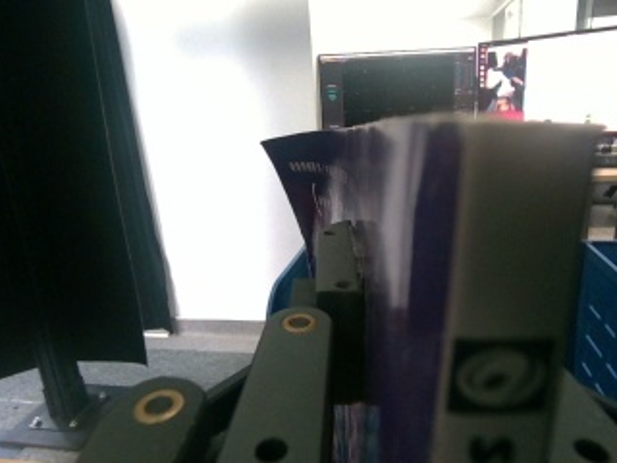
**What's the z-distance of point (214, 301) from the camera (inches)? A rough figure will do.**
~77 inches

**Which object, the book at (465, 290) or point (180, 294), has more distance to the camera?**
point (180, 294)

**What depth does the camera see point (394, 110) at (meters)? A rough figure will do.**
~1.60 meters

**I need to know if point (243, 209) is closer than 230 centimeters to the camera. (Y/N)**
Y

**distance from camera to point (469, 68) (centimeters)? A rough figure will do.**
~158 centimeters

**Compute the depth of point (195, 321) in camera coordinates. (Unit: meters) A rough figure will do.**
~1.98 meters

